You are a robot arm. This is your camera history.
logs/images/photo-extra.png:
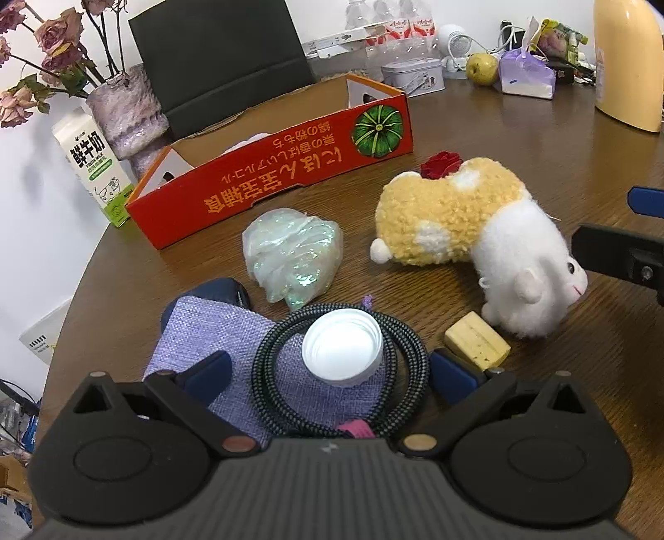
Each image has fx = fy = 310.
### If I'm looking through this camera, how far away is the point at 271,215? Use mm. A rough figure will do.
I'd estimate 196 mm.

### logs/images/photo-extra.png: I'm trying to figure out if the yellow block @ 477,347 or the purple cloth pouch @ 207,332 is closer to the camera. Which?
Pretty sure it's the yellow block.

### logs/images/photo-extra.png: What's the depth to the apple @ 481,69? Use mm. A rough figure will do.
Looks like 432 mm.

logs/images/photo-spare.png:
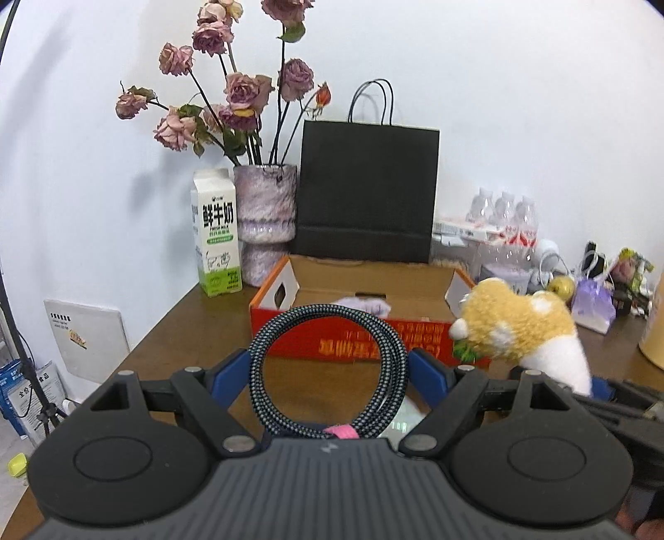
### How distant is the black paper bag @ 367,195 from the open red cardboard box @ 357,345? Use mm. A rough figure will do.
About 293 mm apart.

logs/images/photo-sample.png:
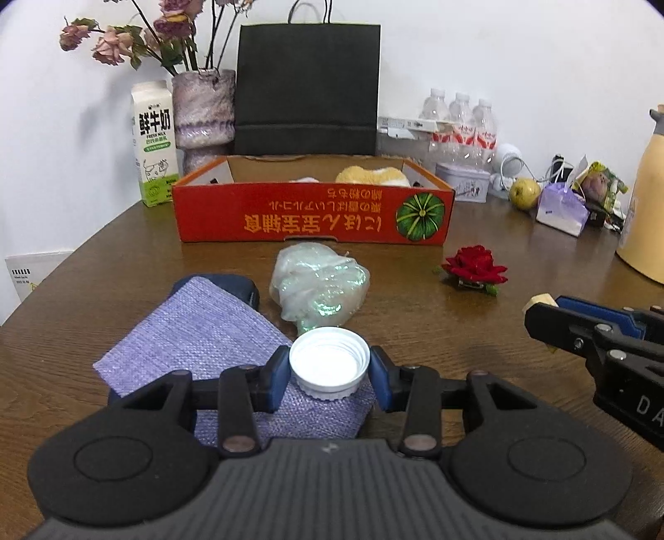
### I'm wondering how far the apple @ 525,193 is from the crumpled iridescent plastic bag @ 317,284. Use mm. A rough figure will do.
It's about 551 mm.

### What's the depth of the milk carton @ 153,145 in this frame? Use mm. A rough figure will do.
Estimated at 446 mm.

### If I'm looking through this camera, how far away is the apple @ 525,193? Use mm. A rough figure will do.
522 mm or so.

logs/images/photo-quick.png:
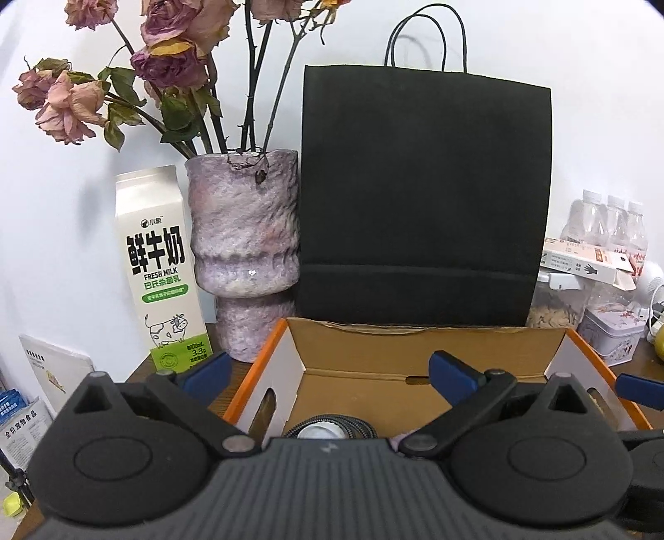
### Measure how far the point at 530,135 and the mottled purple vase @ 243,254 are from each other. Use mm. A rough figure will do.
Looks like 307 mm.

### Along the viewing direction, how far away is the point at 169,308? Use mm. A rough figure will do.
Depth: 296 mm.

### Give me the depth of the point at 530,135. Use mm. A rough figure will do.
The depth is 230 mm.

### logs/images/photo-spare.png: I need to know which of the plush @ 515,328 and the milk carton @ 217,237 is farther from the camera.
The milk carton is further.

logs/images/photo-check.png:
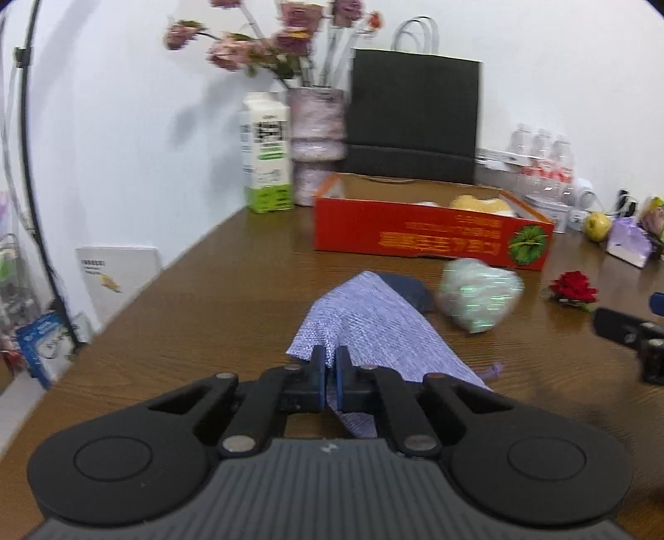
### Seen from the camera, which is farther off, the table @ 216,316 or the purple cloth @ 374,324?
That would be the table.

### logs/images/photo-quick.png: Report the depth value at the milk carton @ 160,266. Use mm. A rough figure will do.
Close to 279 mm.

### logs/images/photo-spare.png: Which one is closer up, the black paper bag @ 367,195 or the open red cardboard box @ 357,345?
Looks like the open red cardboard box.

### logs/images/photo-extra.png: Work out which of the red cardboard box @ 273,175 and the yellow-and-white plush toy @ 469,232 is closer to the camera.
The yellow-and-white plush toy is nearer.

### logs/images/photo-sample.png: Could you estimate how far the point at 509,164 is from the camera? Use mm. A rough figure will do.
Approximately 598 mm.

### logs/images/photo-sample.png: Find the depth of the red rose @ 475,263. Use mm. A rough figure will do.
The red rose @ 475,263 sits about 260 mm away.

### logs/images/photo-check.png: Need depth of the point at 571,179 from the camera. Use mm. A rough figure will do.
Roughly 566 mm.

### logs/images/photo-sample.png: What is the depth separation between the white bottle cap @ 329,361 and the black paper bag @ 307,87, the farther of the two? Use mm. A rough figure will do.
It's 320 mm deeper.

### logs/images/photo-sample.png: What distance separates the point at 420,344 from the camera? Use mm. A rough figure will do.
It's roughly 212 mm from the lens.

